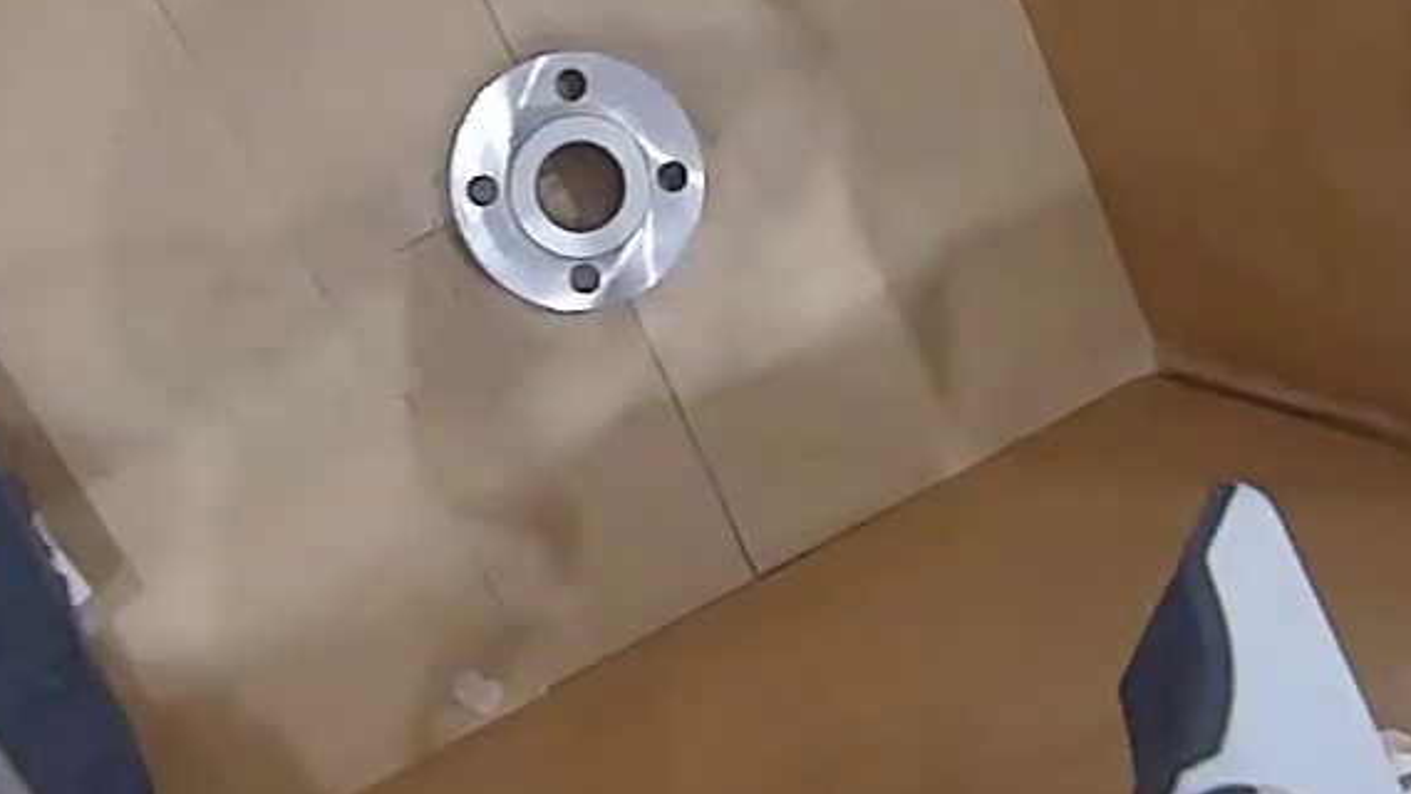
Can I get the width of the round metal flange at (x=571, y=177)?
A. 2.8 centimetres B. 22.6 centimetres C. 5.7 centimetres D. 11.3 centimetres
C
